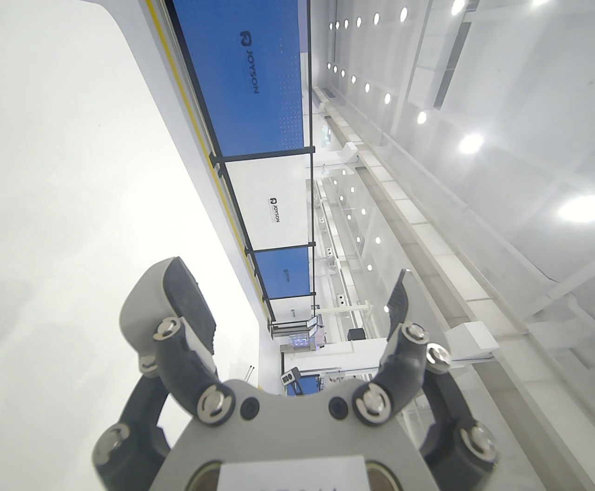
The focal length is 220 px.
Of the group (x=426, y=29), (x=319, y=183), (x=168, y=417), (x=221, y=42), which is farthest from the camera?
(x=319, y=183)

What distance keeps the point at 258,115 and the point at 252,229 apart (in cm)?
126.8

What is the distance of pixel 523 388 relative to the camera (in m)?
2.337

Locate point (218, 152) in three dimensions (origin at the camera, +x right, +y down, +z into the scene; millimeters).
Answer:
(-785, -1106, 2160)

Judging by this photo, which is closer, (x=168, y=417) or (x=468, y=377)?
(x=168, y=417)

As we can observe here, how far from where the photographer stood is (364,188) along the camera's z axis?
5472 millimetres

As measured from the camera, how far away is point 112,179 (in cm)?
25.3

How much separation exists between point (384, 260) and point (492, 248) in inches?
80.04

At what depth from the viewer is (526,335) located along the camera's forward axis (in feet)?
8.723

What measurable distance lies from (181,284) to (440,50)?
14.876 ft

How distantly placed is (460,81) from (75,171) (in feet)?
13.676

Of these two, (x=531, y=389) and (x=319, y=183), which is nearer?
(x=531, y=389)

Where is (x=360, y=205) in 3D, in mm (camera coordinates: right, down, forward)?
(1792, -1453, 5646)

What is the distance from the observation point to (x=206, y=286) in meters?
0.480

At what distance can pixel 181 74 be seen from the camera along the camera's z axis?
1644mm

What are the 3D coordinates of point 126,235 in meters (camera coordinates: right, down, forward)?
(-0.216, -0.030, 0.267)

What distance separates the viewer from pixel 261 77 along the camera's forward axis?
1766 mm

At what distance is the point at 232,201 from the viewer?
2.516m

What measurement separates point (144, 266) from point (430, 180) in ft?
14.699

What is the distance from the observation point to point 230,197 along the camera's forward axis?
249.3 centimetres

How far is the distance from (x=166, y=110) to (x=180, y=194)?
5.075 ft

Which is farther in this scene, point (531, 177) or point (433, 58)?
point (433, 58)

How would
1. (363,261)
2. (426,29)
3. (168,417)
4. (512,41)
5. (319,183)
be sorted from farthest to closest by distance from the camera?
1. (319,183)
2. (363,261)
3. (426,29)
4. (512,41)
5. (168,417)
